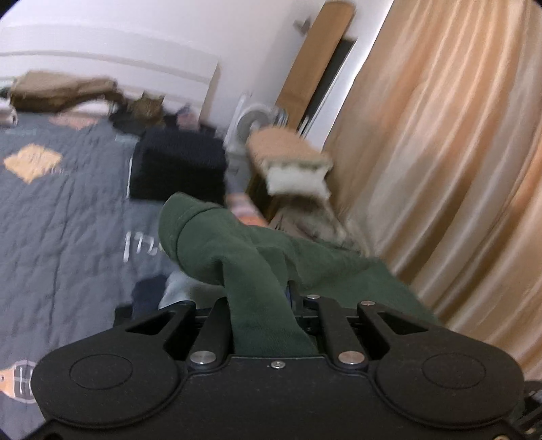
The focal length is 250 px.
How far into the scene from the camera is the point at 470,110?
0.742 metres

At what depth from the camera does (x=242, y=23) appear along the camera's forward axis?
132.2 cm

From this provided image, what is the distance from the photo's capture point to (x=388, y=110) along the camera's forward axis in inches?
42.25

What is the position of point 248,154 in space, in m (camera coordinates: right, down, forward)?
(-0.164, -0.390, 1.395)

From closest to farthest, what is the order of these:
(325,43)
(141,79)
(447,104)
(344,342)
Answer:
(344,342) < (447,104) < (141,79) < (325,43)

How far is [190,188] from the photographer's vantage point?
1.959 ft

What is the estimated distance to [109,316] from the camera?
0.891ft

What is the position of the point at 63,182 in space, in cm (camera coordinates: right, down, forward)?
(-53.3, -10.1, 45.5)

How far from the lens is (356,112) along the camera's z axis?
4.136 ft

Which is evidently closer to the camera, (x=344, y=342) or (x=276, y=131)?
(x=344, y=342)

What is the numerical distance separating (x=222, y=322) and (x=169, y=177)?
554mm

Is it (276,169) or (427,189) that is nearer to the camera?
(427,189)

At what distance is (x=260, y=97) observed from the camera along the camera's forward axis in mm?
1728

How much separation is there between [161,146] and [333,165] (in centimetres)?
105.3

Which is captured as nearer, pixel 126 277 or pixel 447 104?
pixel 126 277

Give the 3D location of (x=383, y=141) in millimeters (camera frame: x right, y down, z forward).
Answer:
(507, -391, 1099)

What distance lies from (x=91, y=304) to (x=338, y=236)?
3.702ft

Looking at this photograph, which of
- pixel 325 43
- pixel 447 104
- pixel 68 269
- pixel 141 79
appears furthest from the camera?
pixel 325 43

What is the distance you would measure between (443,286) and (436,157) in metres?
0.533

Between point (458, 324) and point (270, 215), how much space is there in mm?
1074

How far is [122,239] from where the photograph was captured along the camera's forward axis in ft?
1.332

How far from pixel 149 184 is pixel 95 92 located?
0.917 meters

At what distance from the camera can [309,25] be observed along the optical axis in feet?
5.079
